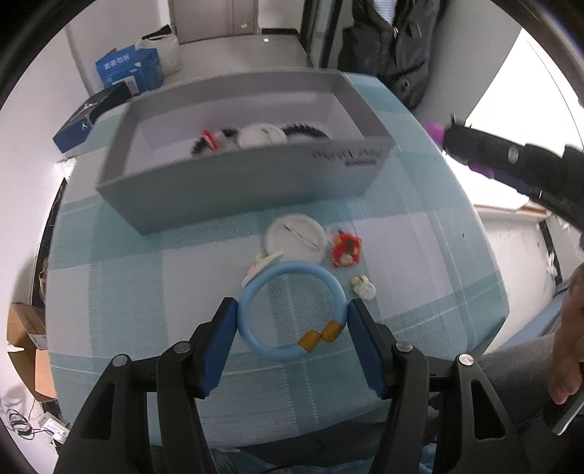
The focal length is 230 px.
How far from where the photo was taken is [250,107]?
16.8 centimetres

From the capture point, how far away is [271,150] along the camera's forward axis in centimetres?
10.7

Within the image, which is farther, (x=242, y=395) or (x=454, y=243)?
(x=454, y=243)

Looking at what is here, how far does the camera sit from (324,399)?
0.12 meters

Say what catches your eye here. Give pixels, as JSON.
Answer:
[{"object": "blue bangle", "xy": [292, 310]}]

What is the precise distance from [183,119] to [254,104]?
6.4 cm

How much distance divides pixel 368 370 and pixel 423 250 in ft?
0.41

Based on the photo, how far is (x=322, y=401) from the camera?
0.382 ft

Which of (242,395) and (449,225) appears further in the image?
(449,225)

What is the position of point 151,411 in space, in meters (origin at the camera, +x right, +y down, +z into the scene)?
(-0.094, 0.110, 0.098)

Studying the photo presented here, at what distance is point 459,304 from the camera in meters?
0.15

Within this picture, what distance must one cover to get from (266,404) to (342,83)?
24.7 cm

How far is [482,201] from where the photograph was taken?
59.0 centimetres

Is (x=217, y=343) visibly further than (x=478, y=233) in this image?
No

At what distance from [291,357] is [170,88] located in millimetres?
208

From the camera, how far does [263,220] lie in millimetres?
159

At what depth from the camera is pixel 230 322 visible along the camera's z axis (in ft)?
0.33

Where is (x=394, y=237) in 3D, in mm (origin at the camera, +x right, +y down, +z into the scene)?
(80, -9, 164)
